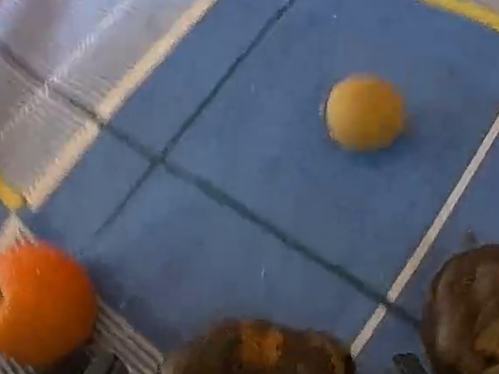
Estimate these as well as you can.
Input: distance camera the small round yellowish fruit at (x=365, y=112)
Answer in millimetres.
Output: 157 mm
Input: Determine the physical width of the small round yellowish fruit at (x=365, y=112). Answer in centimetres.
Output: 2.6 cm
